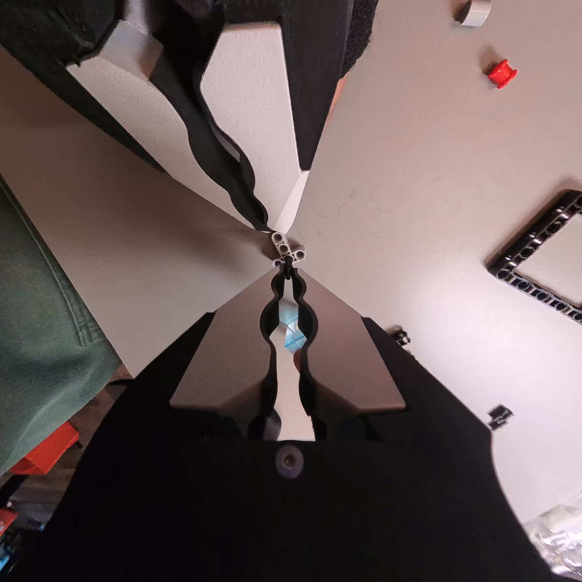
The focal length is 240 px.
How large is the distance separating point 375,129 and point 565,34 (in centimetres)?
8.0

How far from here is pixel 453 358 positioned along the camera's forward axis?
0.20 meters

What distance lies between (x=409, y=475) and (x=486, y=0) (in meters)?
0.17

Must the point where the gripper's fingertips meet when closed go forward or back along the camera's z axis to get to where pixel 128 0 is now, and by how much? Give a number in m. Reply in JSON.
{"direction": "back", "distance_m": 0.089}

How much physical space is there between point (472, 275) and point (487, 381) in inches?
4.26

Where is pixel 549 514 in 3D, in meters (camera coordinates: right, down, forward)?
(0.322, 0.279, 0.304)

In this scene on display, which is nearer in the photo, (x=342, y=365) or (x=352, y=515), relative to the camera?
(x=352, y=515)

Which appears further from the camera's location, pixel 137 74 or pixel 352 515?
pixel 137 74

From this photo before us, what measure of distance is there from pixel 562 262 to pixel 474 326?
2.41 inches

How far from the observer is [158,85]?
0.07 metres

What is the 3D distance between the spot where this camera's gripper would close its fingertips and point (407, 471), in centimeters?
11.8

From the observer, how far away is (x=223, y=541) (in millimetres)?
40

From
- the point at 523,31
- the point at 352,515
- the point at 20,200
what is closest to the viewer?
the point at 352,515

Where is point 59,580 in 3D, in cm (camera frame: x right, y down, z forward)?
(-3.4, 4.3, 3.6)

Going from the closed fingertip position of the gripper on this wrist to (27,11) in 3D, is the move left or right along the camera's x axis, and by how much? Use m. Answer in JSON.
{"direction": "left", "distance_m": 0.061}

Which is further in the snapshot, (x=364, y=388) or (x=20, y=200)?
(x=20, y=200)

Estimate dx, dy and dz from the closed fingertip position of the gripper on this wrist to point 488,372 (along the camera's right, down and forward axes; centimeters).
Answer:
(16.2, 8.2, 4.8)

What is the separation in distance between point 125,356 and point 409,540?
0.26 m

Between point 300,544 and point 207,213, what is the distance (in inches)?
6.18

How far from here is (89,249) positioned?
177mm

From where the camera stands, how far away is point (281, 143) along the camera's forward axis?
0.255 ft

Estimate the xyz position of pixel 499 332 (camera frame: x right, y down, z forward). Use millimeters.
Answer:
(154, 31, 180)

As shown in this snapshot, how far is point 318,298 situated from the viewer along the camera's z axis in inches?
4.15

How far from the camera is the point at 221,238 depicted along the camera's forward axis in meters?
0.16

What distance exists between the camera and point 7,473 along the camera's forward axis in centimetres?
196.4

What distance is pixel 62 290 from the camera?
196 mm

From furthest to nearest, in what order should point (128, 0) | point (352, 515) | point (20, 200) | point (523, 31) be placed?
point (20, 200) → point (523, 31) → point (128, 0) → point (352, 515)
